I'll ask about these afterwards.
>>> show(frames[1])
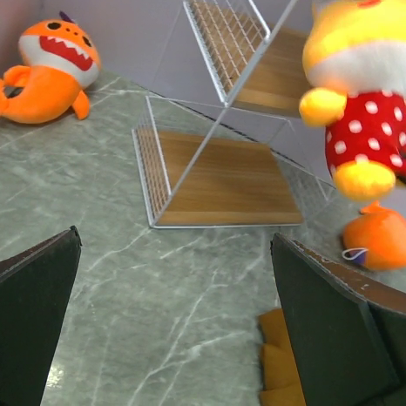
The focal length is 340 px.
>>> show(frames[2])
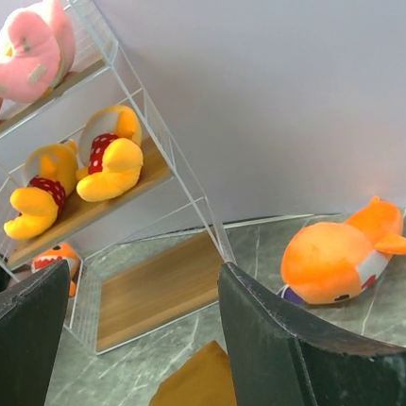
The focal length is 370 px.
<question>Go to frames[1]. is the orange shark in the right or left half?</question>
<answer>left</answer>
